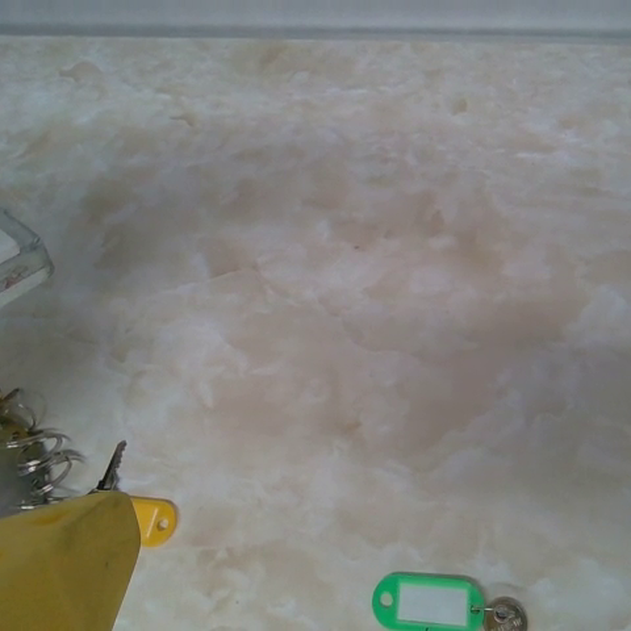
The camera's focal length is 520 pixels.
> Moving the green key located at (426, 602) the greatest distance sideways to touch a side border, which border, left or right, would it touch?
left
> From the wrist camera's view, if the gripper slides right, is it moving toward or away from the yellow key located at (153, 519)?
away from
> If the gripper moved sideways into the yellow key located at (153, 519), which side of the gripper, left or right, would lead into the contact, as the camera sees it?
left
> Is the green key located at (426, 602) lost if only the right half of the frame is kept?
no
